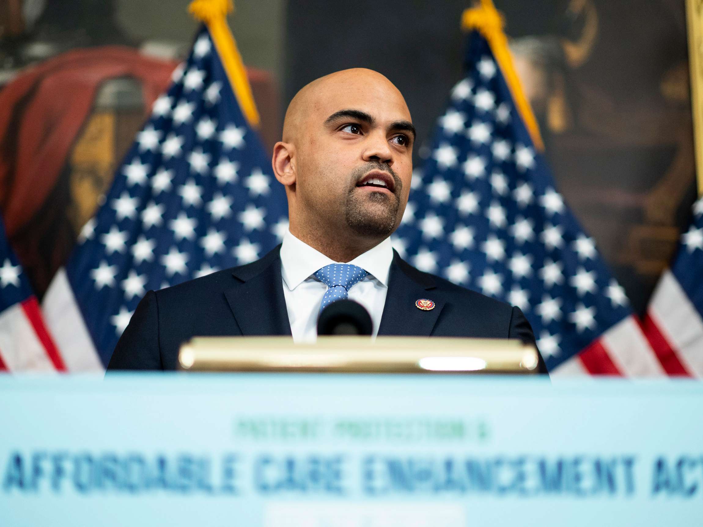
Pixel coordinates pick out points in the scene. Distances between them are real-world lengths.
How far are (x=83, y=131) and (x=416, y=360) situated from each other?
401cm

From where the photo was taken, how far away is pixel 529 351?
1.19 meters

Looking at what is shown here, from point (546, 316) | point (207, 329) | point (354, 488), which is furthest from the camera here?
point (546, 316)

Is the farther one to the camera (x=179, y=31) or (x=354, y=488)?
(x=179, y=31)

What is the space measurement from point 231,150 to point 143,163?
1.79 ft

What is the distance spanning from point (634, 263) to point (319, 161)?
277 centimetres

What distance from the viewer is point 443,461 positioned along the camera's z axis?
102 centimetres

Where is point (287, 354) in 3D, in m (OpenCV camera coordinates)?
(-0.10, 0.14, 1.14)

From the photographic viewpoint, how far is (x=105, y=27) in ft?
15.5

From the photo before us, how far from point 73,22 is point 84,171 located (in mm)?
1043

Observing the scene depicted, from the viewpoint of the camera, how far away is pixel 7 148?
4562 millimetres

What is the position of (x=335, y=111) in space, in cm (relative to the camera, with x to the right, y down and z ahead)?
(-6, -56, 263)

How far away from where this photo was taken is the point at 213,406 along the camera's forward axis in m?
1.03

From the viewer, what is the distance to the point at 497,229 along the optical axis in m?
4.50

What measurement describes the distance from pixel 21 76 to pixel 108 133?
2.25 feet

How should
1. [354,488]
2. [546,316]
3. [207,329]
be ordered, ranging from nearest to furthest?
[354,488] → [207,329] → [546,316]

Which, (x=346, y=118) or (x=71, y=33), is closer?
(x=346, y=118)

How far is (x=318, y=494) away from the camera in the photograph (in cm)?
100

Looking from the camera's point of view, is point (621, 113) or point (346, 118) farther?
point (621, 113)

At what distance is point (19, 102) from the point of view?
15.1 feet

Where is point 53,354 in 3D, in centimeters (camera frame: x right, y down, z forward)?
(-169, 52, 408)

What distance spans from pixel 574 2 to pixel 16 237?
3.93 metres

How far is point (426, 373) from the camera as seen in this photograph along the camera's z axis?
1.17 meters
